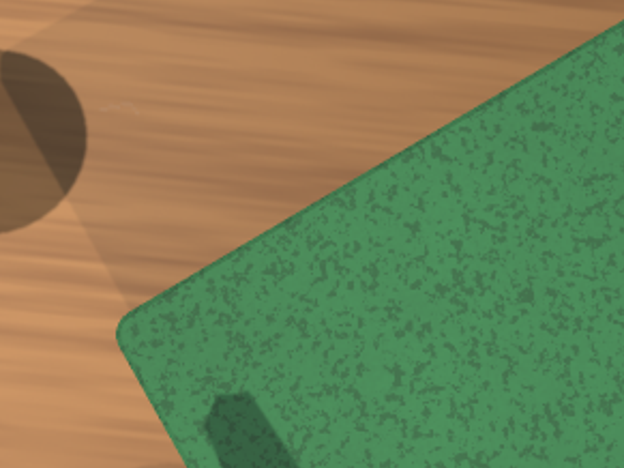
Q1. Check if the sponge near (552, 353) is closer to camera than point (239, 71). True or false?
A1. True

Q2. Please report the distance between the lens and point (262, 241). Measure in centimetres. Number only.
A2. 16.1

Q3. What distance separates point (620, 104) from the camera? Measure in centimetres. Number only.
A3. 15.6

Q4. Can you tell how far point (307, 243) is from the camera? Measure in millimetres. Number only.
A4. 160

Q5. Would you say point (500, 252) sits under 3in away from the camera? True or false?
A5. False

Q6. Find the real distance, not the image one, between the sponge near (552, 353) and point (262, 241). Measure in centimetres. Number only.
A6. 4.6

